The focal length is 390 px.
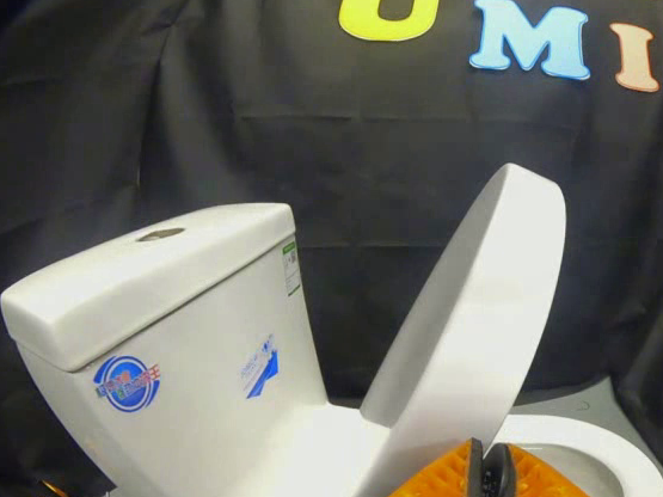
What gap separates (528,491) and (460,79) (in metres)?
1.076

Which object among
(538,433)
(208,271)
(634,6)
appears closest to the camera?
(208,271)

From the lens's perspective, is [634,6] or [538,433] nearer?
[538,433]

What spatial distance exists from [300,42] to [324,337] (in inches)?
37.64

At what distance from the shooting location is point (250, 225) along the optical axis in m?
0.349

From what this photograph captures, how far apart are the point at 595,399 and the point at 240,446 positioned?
1.159 m

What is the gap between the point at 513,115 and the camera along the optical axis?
914mm

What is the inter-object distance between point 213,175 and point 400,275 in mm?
615

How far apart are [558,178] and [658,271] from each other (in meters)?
0.481

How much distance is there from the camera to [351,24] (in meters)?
0.962

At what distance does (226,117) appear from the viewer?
1.026m

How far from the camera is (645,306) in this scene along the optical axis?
910mm

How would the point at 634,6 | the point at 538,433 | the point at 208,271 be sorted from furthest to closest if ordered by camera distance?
the point at 634,6 → the point at 538,433 → the point at 208,271

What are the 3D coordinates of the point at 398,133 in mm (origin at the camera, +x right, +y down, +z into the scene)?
(153, -343, 976)

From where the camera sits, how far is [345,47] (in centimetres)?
96.8

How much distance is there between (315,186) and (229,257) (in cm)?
74.4

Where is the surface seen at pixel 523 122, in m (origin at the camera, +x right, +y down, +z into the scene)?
(0.479, -0.404, 0.910)

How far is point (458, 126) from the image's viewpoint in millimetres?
946

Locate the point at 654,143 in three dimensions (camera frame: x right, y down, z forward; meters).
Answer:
(0.903, -0.400, 0.833)

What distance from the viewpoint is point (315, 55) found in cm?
97.8

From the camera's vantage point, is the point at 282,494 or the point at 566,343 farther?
the point at 566,343

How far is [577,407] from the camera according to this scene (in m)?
0.922
